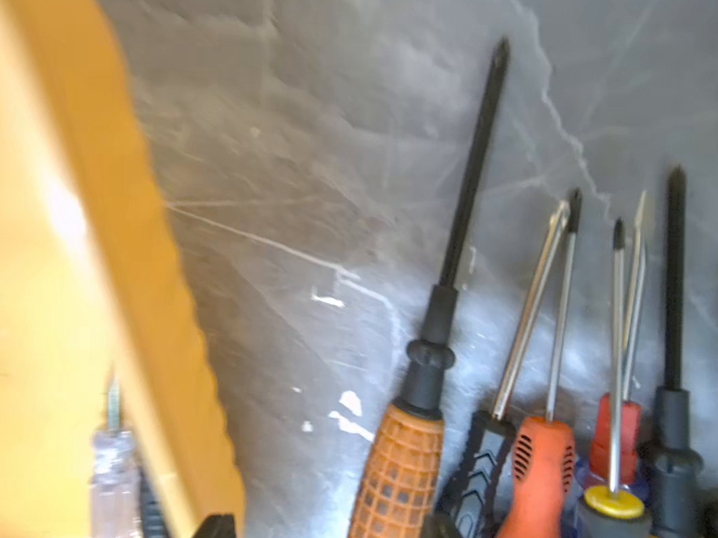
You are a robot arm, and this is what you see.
the orange-handled screwdriver seen at 392,497 camera distance ... 15.4 centimeters
distance between the point at 45,347 and the point at 620,452 ... 19.9 centimeters
sensor-to-point at 45,347 distance ... 16.2 centimeters
